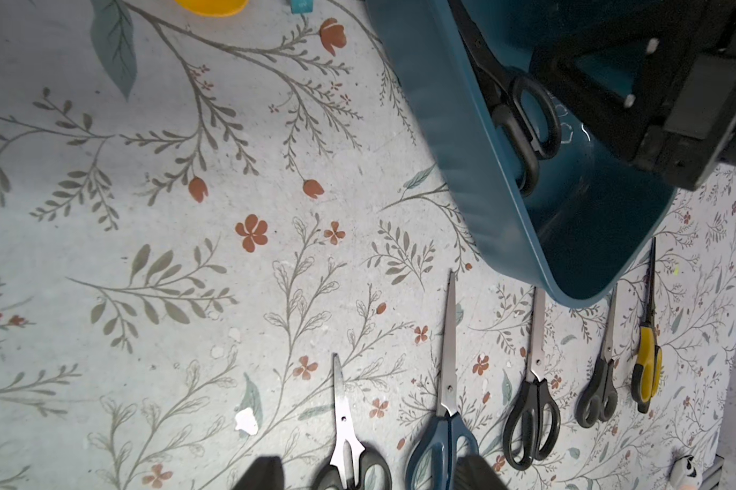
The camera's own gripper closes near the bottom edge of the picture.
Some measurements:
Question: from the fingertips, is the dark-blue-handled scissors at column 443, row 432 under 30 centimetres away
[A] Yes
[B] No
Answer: A

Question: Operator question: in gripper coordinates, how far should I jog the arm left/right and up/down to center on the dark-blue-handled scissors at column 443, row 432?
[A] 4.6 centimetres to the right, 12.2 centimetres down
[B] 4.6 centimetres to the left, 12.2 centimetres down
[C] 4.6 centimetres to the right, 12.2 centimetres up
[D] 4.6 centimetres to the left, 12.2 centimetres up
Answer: A

